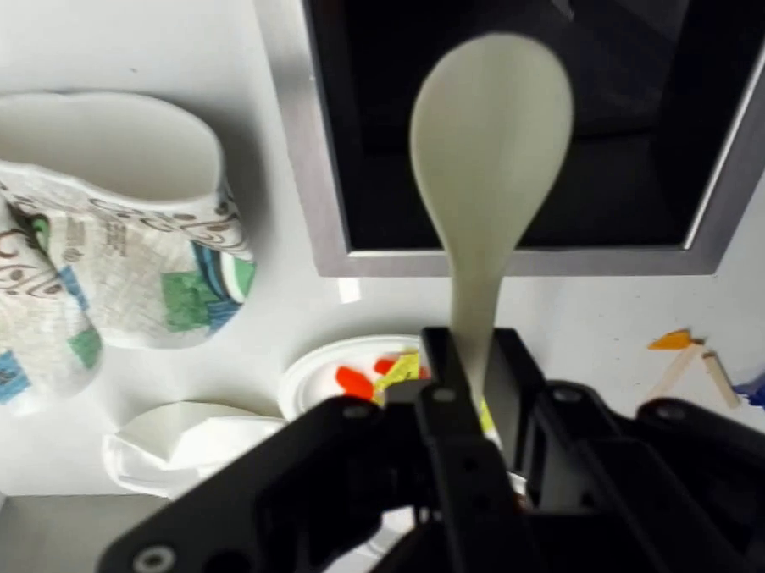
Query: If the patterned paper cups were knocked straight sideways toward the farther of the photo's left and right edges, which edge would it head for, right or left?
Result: Right.
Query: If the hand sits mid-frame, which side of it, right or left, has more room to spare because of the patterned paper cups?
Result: Right.
